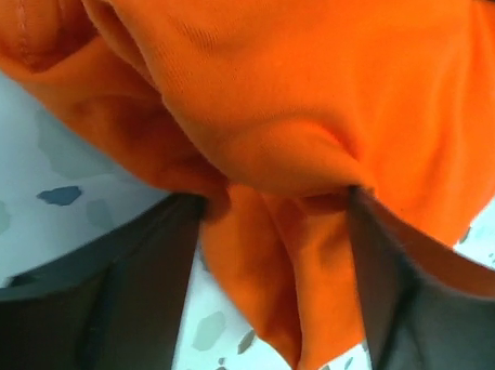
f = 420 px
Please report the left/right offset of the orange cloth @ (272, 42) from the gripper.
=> Right: 0.1 inches
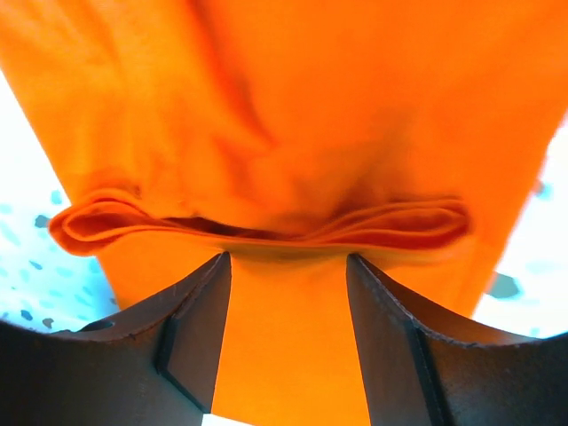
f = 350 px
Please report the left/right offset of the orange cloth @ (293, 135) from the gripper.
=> Right: 0.1 inches
